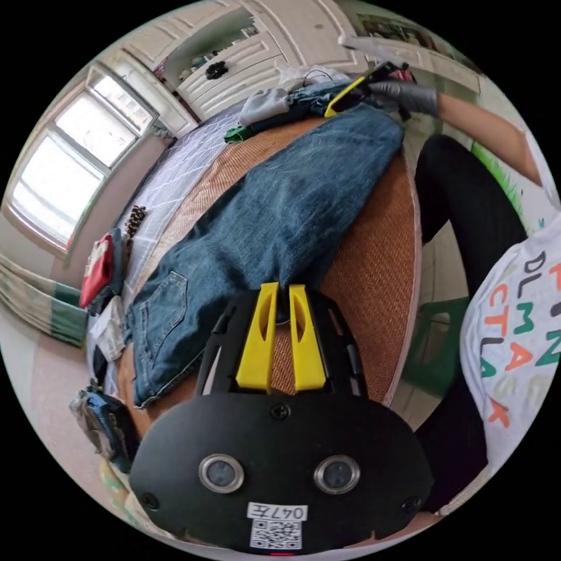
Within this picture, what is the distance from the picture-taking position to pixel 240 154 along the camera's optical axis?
25.13 inches

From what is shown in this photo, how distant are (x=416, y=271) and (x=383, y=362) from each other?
17.2cm

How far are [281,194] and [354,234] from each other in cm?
20.9

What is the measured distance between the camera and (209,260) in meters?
0.36

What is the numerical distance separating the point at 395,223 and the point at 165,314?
1.896ft

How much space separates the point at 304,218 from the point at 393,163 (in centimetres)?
34.8

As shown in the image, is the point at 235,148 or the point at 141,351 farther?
the point at 235,148

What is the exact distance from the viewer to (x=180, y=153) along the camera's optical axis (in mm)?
1341

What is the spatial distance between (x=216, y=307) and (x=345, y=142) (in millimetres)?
594

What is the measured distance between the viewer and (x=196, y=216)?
1.821 feet

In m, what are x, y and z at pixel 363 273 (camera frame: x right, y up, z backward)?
(0.143, 0.020, -0.269)

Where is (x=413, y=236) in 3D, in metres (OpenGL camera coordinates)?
(0.264, 0.097, -0.261)

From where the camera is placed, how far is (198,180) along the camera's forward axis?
0.72 m

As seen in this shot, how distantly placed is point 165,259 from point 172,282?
113mm

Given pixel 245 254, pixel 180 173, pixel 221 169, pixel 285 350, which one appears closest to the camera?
pixel 285 350

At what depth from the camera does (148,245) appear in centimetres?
67.7

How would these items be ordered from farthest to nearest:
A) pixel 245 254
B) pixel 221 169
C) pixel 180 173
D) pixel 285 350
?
pixel 180 173, pixel 221 169, pixel 245 254, pixel 285 350

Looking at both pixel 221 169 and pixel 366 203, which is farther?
pixel 221 169

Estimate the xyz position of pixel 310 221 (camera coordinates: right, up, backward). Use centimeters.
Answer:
(5.0, 11.4, -28.2)

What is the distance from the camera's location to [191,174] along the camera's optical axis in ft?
2.70

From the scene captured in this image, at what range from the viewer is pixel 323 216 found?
28.6 cm

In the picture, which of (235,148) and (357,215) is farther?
(235,148)

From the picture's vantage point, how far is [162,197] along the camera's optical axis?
92.0 cm
